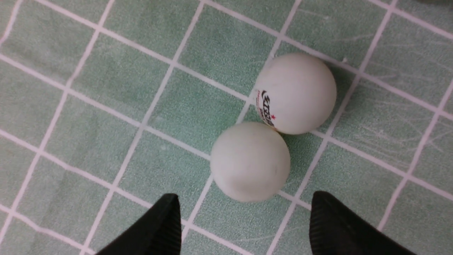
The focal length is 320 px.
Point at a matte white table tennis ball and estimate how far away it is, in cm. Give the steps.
Position in the image: (250, 159)
Opposite edges: (210, 162), (290, 162)
Span in the image = 290 - 210 = 80 px
Actual span ~ 4.0 cm
Depth = focal length * actual span / span in the image = 320 * 4.0 / 80 = 16.0 cm
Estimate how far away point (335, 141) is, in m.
0.181
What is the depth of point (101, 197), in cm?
18.7
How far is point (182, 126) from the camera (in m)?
0.185
